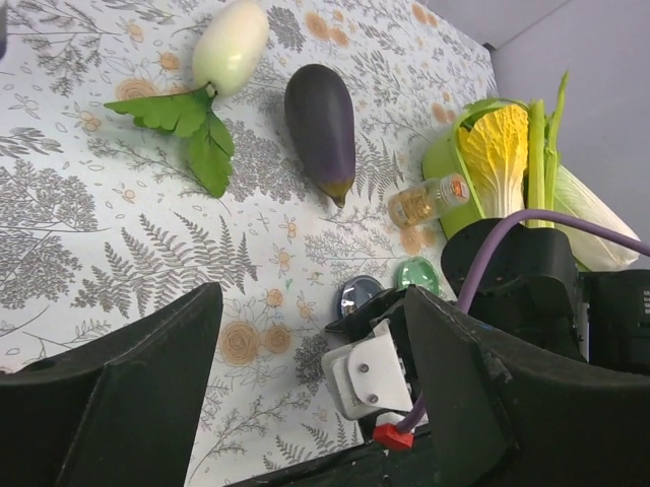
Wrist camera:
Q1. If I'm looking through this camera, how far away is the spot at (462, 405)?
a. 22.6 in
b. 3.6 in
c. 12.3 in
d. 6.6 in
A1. b.

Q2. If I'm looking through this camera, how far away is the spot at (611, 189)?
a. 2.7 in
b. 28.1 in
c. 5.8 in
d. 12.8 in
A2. b.

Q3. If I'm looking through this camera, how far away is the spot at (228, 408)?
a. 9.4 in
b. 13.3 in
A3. b.

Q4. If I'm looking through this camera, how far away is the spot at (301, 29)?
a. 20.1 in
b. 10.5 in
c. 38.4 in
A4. a.

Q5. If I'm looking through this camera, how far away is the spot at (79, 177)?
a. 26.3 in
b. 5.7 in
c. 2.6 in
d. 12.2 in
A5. d.

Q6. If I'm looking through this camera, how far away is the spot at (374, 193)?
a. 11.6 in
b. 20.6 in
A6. b.

